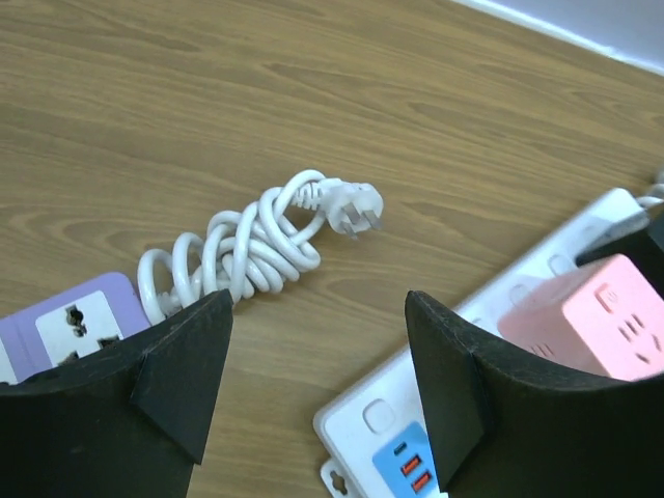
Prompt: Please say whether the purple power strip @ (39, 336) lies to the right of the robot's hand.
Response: no

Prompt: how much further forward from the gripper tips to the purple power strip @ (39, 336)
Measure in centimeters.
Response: Something like 1.2 cm.

